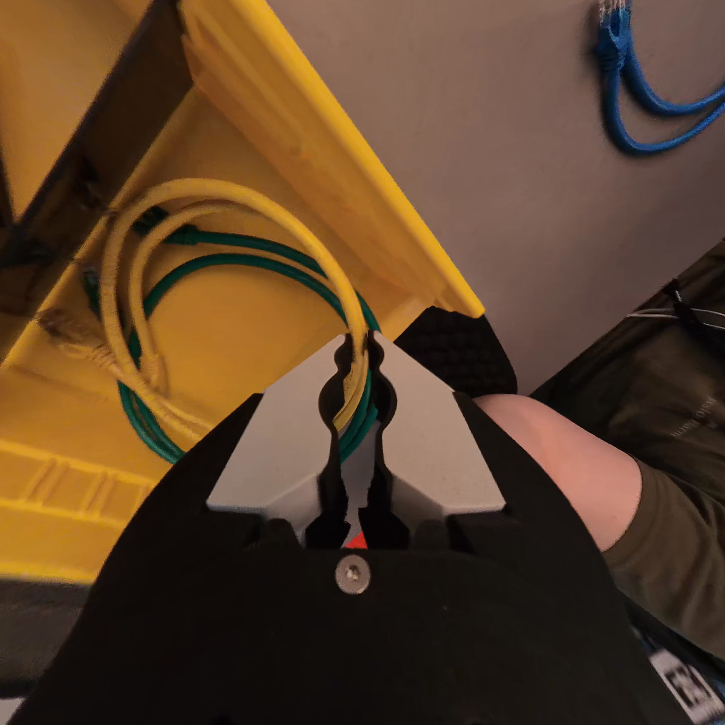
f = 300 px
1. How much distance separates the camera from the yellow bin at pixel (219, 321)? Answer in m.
0.196 metres.
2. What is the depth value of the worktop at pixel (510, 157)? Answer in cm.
20.3 centimetres.
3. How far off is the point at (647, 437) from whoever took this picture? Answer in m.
0.327 metres.
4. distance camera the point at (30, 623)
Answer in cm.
131.7 centimetres.
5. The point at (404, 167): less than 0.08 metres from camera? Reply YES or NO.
NO.
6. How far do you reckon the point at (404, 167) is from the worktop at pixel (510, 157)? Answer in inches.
3.0 inches.
